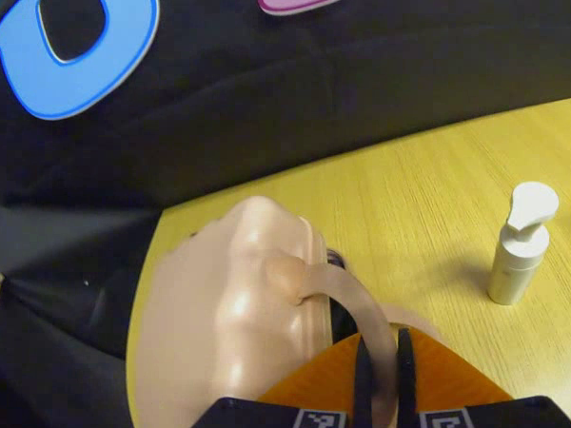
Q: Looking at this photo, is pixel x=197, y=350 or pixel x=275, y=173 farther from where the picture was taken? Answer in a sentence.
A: Out of pixel x=197, y=350 and pixel x=275, y=173, the one further from the camera is pixel x=275, y=173.
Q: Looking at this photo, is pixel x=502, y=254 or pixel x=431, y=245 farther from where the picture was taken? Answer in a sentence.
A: Out of pixel x=502, y=254 and pixel x=431, y=245, the one further from the camera is pixel x=431, y=245.
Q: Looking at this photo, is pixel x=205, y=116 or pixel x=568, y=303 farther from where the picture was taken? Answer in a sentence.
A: Out of pixel x=205, y=116 and pixel x=568, y=303, the one further from the camera is pixel x=205, y=116.
